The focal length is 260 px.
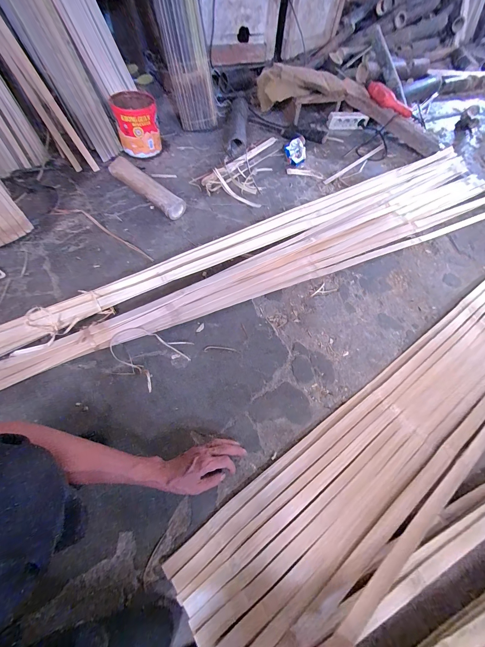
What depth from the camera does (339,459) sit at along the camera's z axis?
54.4 centimetres

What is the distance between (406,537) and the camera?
467 mm

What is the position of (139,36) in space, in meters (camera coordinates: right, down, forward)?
(-0.493, -1.378, 1.242)

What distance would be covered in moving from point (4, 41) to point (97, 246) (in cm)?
77.4

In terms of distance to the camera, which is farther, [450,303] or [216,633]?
[450,303]

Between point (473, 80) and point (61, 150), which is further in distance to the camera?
point (473, 80)

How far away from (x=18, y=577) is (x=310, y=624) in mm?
463

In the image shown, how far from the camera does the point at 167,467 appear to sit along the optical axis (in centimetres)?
47.0

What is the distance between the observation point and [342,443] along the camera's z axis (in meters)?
0.559

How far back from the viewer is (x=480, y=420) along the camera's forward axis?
60.1cm

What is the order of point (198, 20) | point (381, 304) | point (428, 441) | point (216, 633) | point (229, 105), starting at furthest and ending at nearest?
point (229, 105), point (198, 20), point (381, 304), point (428, 441), point (216, 633)

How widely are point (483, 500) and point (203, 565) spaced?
0.545 meters

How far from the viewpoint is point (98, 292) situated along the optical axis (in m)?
0.660

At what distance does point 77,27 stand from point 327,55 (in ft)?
4.039

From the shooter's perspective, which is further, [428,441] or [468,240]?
[468,240]

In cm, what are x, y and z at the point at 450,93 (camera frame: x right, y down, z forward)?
(122.9, -136.4, 153.3)

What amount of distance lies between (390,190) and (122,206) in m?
0.999

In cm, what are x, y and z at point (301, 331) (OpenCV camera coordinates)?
(15.9, 2.2, 70.2)

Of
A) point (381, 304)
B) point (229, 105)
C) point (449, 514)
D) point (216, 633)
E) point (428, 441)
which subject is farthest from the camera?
point (229, 105)

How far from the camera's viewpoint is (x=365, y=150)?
3.843 feet

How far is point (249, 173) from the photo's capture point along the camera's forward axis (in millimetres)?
1021

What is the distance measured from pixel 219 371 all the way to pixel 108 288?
35.9 centimetres

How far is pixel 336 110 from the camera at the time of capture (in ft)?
4.093
